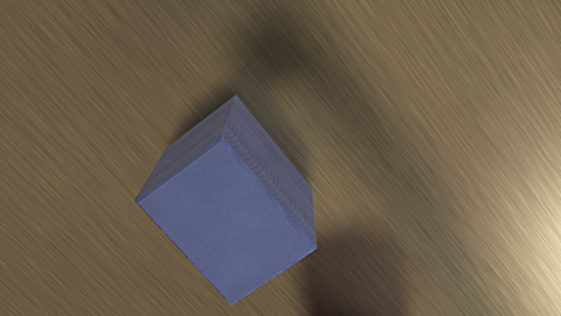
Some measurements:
Can you tell how far the block seen at (x=232, y=201) is from the camera? Answer in inches. 7.7
From the camera, how far is the surface at (x=476, y=125)? Answer in inches. 9.6
Estimate, in the real 3D scene, the distance from the surface at (x=383, y=68) to the block seen at (x=232, y=201). Answer in inches. 3.4
How far from the camera would you say the surface at (x=274, y=225) is? Answer in inches. 7.9
